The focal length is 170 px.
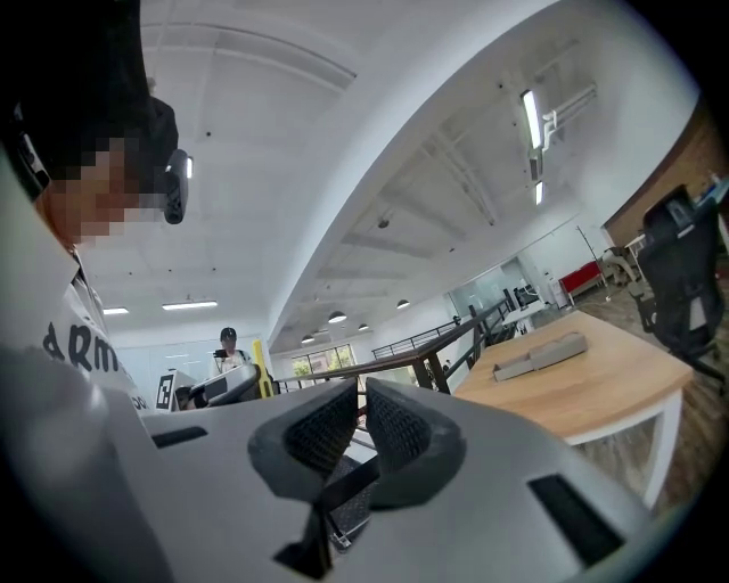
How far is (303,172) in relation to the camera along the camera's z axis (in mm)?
1803

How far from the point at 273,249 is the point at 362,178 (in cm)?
264.5

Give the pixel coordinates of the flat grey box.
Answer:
[540,355]

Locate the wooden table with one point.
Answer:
(611,392)

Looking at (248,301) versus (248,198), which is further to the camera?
(248,301)

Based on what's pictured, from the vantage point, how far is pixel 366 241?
378.9 centimetres

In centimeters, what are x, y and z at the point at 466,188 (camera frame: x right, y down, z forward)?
(204.3, -207.2, 279.0)

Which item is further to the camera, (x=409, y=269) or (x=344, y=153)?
(x=409, y=269)

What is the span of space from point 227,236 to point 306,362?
17.236ft

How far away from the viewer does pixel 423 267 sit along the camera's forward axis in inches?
234.72

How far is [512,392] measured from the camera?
18.92 inches

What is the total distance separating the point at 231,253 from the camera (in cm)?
269.1

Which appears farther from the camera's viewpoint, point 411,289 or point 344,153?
point 411,289

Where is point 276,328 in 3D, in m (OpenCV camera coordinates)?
(-1.697, 0.683, 3.192)

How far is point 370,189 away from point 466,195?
3141mm

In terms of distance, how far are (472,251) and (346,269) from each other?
3.931 m

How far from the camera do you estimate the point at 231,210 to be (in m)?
1.971

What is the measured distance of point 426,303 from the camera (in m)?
6.147

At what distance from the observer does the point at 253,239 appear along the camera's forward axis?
262.9cm
